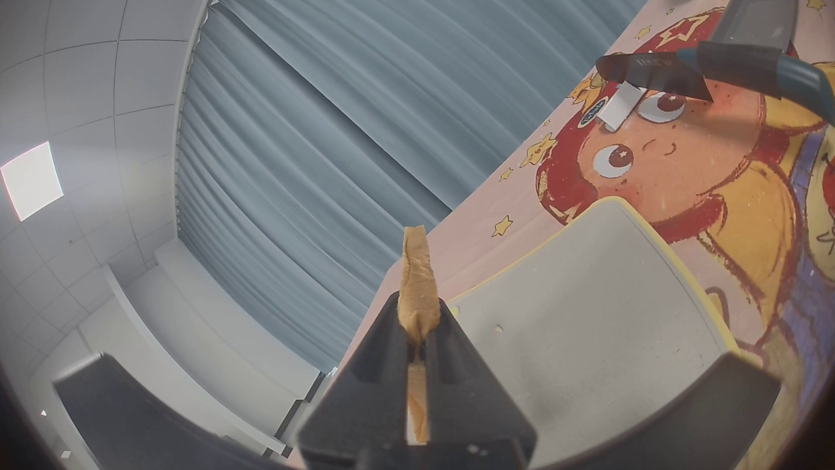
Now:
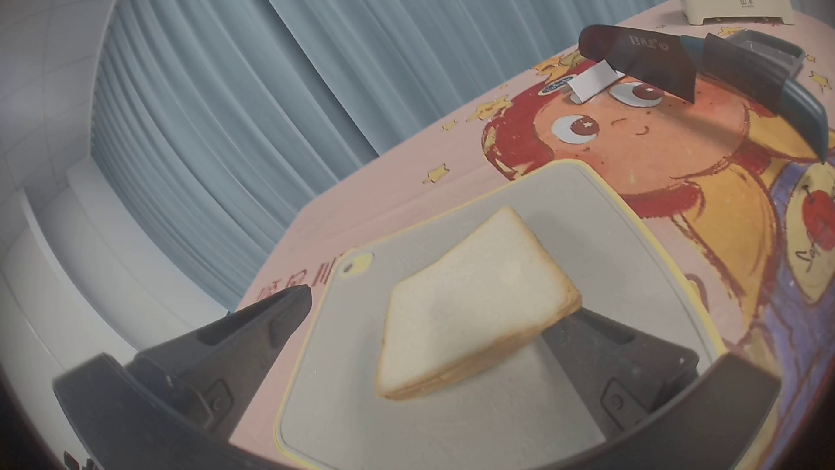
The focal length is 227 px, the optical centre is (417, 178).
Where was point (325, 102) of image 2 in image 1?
[390, 169]
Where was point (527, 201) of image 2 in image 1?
[577, 244]
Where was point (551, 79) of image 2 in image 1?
[586, 106]
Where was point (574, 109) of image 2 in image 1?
[609, 139]
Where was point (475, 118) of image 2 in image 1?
[527, 163]
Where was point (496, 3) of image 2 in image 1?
[518, 37]
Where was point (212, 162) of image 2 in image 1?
[297, 236]
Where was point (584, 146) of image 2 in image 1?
[622, 179]
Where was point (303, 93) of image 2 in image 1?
[369, 165]
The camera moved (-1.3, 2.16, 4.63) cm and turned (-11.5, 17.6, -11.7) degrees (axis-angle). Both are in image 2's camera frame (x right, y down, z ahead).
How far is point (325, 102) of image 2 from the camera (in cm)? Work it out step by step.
Match in image 1: (390, 169)
Lens distortion: small
Corrected for the turn = (390, 169) rotated by (11.5, -17.6, 11.7) degrees = (320, 106)
Parallax in x = 320 − 325 = -5 px, too small to triangulate
Depth ≈ 92.5 cm
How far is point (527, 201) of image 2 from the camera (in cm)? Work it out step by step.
Match in image 1: (577, 244)
Lens distortion: too large to triangulate
Depth ≈ 15.5 cm
